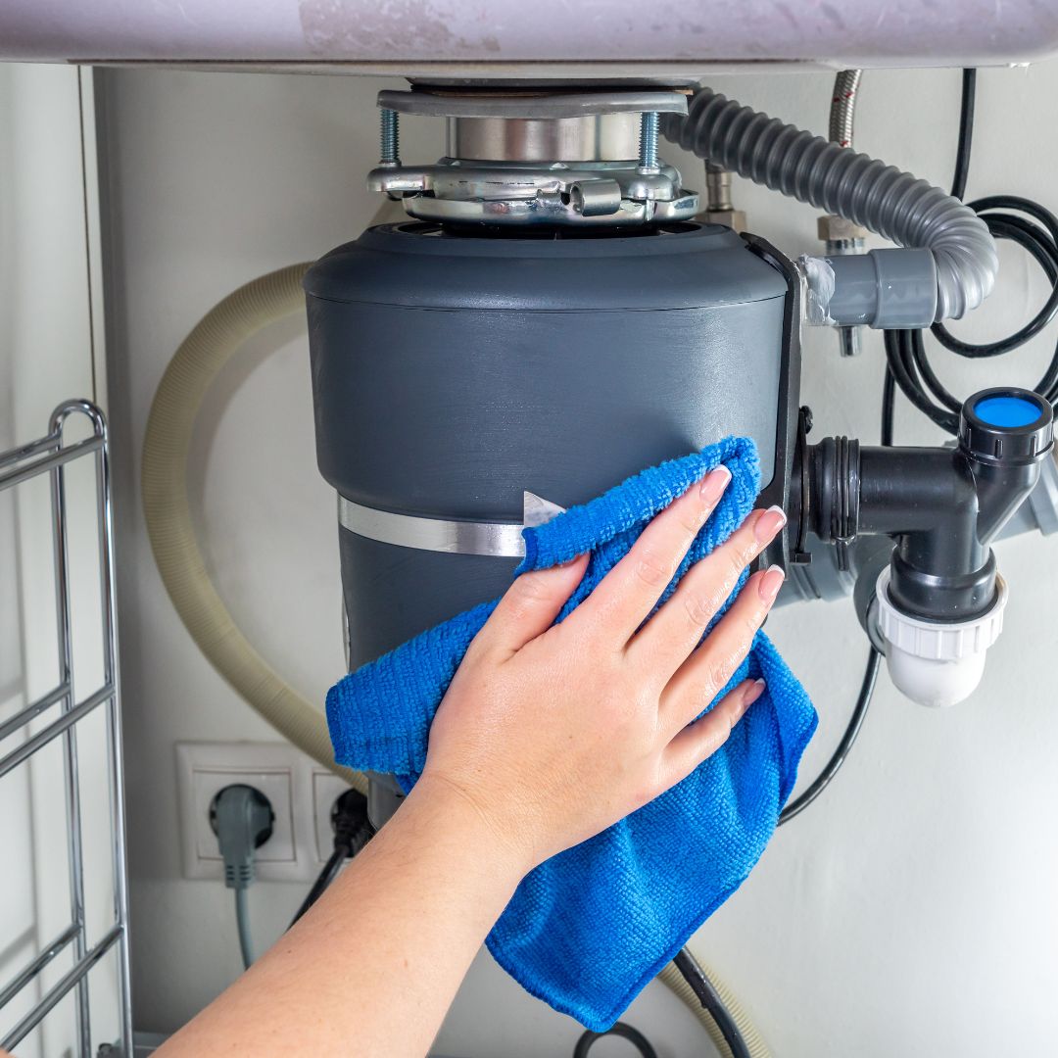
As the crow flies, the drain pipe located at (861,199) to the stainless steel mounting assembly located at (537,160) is 18.4 cm.
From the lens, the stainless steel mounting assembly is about 71.4 cm away.
